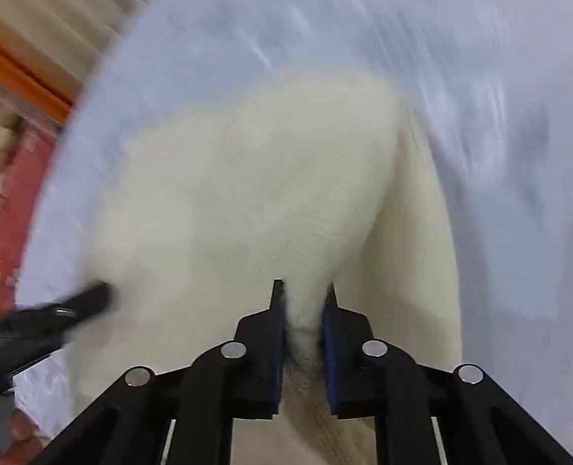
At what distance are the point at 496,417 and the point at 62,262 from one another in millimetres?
522

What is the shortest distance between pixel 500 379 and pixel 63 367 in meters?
0.465

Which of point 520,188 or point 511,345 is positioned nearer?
point 511,345

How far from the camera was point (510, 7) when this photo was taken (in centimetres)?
22.2

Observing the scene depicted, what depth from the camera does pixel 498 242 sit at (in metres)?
0.167

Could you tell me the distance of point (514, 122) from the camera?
0.609ft

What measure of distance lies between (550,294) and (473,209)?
7.9 cm

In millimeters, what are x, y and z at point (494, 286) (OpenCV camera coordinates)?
(127, 36, 160)

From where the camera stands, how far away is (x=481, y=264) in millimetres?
169

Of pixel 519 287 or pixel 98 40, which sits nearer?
pixel 519 287

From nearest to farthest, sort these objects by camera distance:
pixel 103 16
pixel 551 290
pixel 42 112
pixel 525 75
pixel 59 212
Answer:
pixel 551 290
pixel 525 75
pixel 59 212
pixel 42 112
pixel 103 16

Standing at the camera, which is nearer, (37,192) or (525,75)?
(525,75)

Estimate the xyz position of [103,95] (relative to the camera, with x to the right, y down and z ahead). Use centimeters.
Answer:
(-43.6, -31.2, 59.5)

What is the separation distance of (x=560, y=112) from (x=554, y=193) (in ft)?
0.265

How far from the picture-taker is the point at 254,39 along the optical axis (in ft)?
1.265

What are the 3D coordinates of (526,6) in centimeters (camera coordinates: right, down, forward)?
(28.2, -26.4, 21.1)

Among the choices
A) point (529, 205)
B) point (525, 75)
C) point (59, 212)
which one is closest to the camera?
point (529, 205)

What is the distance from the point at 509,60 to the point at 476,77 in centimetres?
4.7

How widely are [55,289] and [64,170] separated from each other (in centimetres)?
28.2

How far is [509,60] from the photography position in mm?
203

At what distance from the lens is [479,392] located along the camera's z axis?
62 mm

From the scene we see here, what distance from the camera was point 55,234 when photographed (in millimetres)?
441

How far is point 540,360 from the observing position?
0.129 metres
